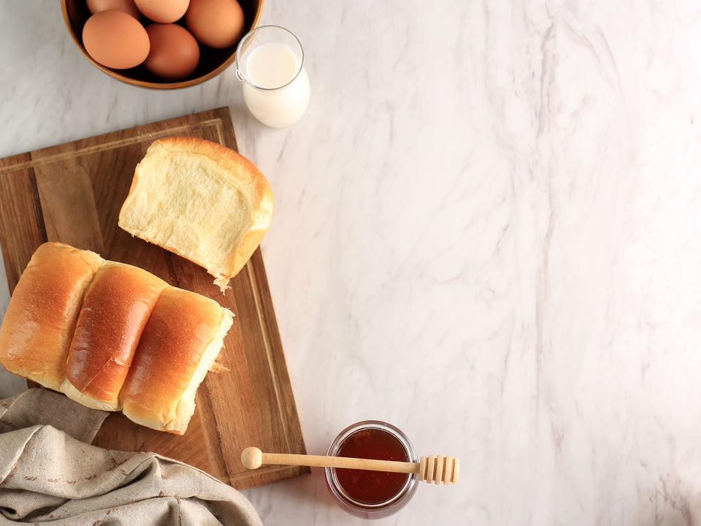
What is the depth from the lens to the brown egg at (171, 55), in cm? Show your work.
Edges: (171, 23), (171, 80)
True size parallel to the image plane ≈ 4.8 cm
Size in pixels = 80 - 23 = 57 px
Focal length ≈ 1440 px
Distance from the camera = focal length × true size / size in pixels = 1440 × 4.8 / 57 = 121.3 cm
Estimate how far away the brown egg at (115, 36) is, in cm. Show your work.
Edges: (82, 40), (149, 40)
True size parallel to the image plane ≈ 5.6 cm
Size in pixels = 149 - 82 = 67 px
Distance from the camera = focal length × true size / size in pixels = 1440 × 5.6 / 67 = 120.4 cm
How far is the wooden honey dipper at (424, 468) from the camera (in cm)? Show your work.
Edges: (240, 461), (459, 470)
True size parallel to the image plane ≈ 18.0 cm
Size in pixels = √((459 - 240)² + (470 - 461)²) = 219 px
Distance from the camera = focal length × true size / size in pixels = 1440 × 18.0 / 219 = 118.4 cm
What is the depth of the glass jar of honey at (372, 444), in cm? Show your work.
Edges: (371, 420), (371, 519)
True size parallel to the image plane ≈ 8.4 cm
Size in pixels = 519 - 420 = 99 px
Distance from the camera = focal length × true size / size in pixels = 1440 × 8.4 / 99 = 122.2 cm
